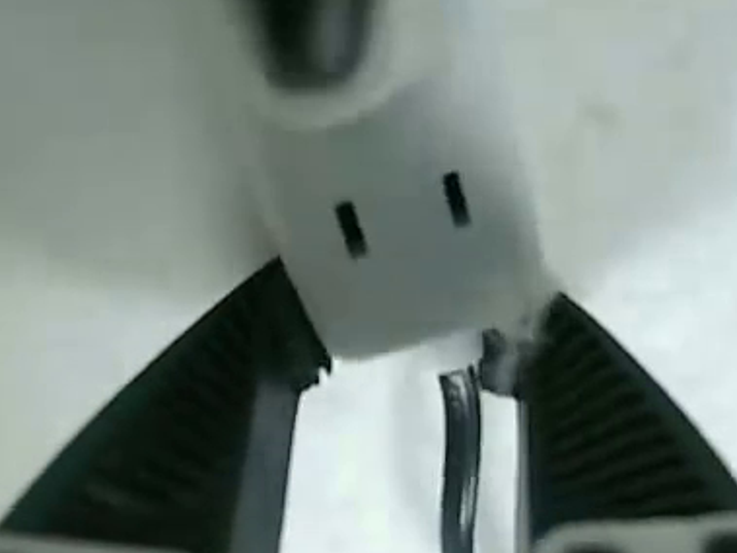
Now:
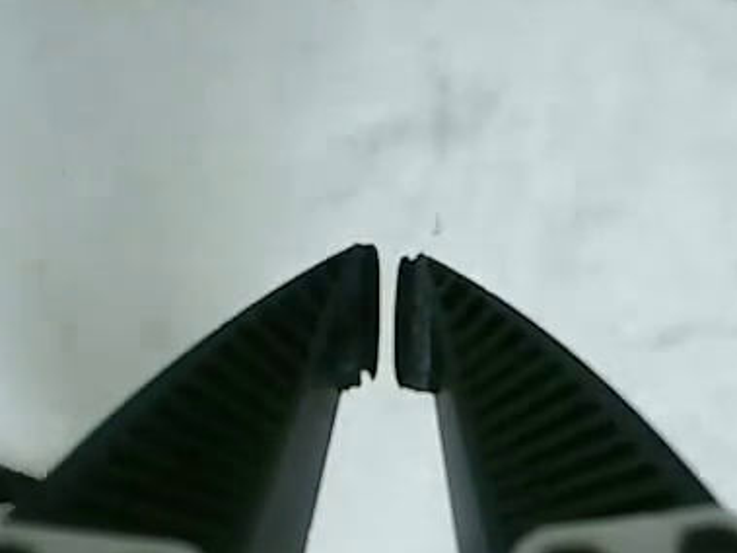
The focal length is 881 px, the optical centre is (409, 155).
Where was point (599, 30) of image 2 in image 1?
out of view
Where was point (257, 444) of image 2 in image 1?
on the gripper
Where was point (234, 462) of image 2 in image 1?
on the gripper
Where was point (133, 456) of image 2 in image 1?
on the gripper
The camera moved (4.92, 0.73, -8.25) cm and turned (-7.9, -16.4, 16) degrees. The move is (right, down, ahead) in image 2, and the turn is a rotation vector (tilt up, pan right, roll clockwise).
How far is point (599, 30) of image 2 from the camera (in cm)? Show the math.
In image 1: out of view, so can't triangulate
Depth by eye ≈ 18.9 cm
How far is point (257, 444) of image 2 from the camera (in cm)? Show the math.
In image 1: it moves with the camera, so can't triangulate
Depth by eye ≈ 9.3 cm
